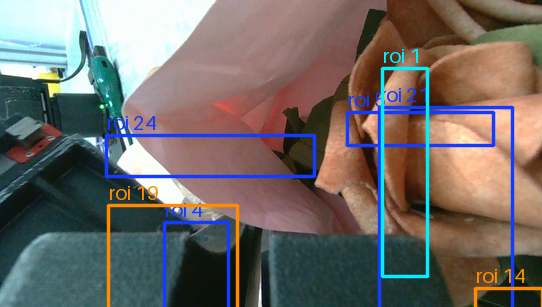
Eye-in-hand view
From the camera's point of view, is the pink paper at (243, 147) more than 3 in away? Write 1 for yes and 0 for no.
1
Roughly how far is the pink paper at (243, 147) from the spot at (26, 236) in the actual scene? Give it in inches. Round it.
Roughly 4 in.
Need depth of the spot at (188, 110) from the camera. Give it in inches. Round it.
Roughly 4 in.
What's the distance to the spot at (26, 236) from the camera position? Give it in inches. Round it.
Roughly 4 in.
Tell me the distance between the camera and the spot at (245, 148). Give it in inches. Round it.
Roughly 4 in.
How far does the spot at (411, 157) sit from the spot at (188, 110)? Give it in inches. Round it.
Roughly 3 in.
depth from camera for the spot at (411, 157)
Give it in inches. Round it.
Roughly 3 in.
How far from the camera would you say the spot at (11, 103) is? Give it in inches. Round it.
Roughly 12 in.
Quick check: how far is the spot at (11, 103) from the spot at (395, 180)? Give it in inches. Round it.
Roughly 16 in.
